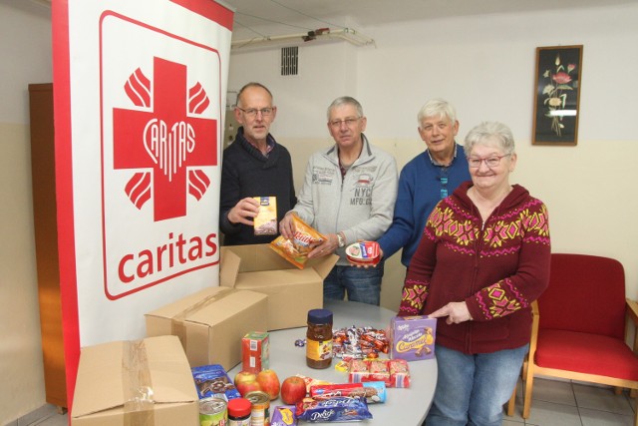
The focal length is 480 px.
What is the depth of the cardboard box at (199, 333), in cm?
149.7
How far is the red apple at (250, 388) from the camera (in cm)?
128.9
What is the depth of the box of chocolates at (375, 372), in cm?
142.6
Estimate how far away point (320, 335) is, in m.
1.502
